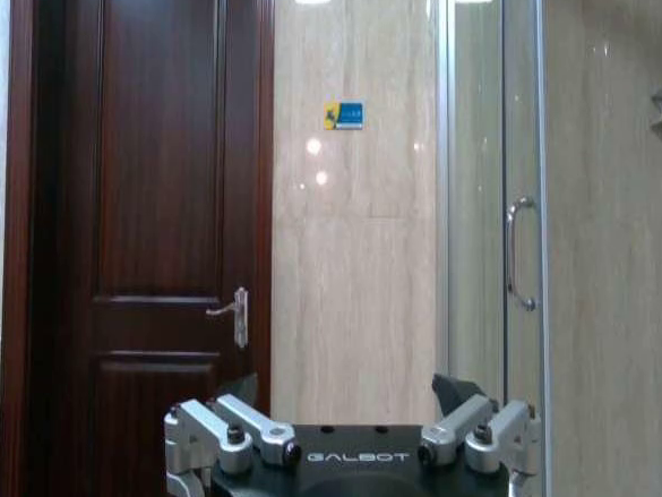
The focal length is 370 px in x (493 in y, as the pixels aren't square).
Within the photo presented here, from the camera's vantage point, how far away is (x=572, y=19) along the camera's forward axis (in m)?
1.182

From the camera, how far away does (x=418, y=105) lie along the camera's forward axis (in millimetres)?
1165

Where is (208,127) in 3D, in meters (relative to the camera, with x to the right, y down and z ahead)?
(-0.416, -0.310, 1.263)

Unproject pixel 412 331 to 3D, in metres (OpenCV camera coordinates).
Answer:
(0.247, 0.187, 1.111)

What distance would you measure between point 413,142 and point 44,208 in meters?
1.198

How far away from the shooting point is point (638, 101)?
3.791 ft

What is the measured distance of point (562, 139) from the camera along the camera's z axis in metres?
1.147

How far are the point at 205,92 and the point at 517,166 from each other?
100.3 centimetres

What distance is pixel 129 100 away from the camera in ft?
4.175

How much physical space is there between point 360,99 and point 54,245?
1.076 m

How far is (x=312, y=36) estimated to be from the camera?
1184mm

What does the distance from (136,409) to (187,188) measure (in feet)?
1.886

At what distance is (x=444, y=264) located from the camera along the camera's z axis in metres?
1.091

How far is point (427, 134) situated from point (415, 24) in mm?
269

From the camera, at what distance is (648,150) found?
1.145 m

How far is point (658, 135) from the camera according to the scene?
3.759 feet

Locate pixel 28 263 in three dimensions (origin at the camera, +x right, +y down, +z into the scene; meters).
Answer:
(-0.937, 0.034, 1.127)

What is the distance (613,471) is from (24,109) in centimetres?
197.9
